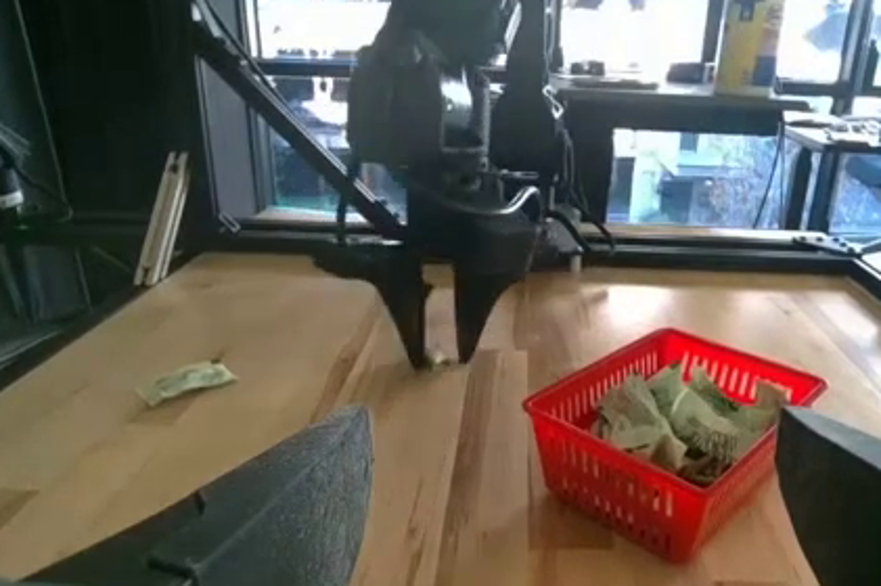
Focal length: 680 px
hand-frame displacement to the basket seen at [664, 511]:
right by 5.6 centimeters; down by 14.1 centimeters; forward by 16.9 centimeters
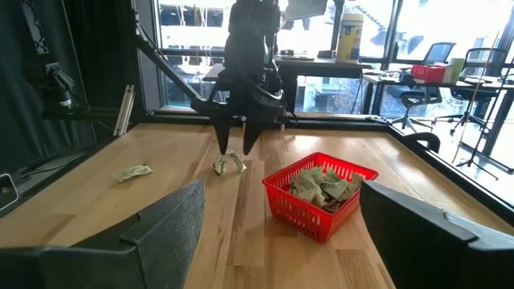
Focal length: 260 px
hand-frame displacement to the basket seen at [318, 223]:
right by 5.8 centimeters; down by 14.4 centimeters; forward by 16.7 centimeters
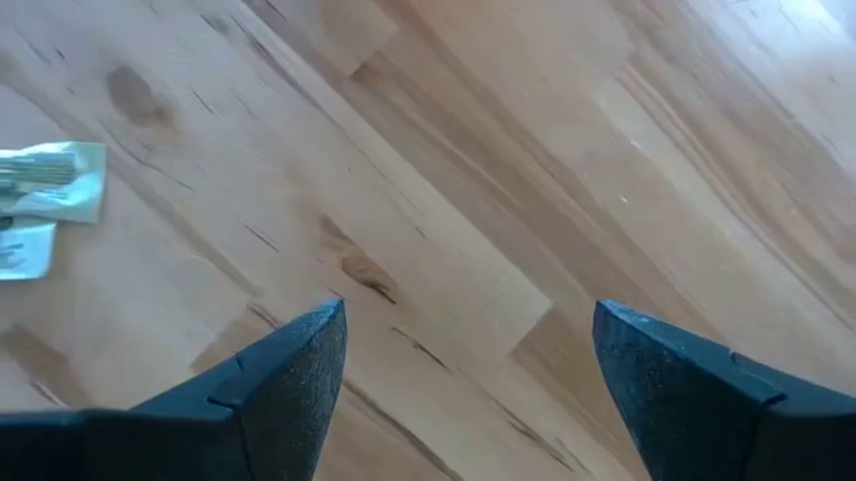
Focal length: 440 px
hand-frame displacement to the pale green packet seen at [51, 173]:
left by 17.4 centimeters; up by 1.9 centimeters; forward by 8.5 centimeters
